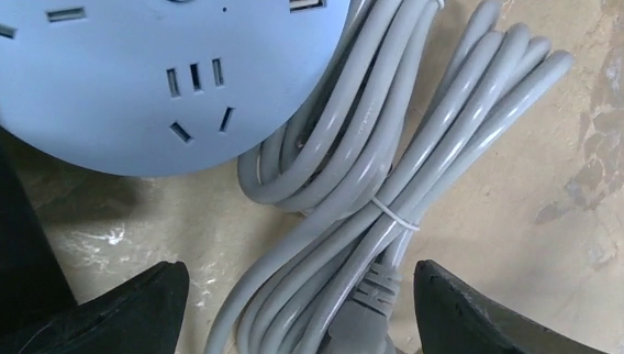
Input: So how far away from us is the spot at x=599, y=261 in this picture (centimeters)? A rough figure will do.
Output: roughly 34 cm
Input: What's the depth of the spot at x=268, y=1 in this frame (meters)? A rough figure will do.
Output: roughly 0.13 m
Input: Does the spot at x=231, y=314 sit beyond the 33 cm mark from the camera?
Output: nope
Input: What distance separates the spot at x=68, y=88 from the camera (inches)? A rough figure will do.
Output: roughly 4 in
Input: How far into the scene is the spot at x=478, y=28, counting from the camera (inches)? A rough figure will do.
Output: roughly 6 in
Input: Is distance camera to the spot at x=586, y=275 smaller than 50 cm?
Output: yep
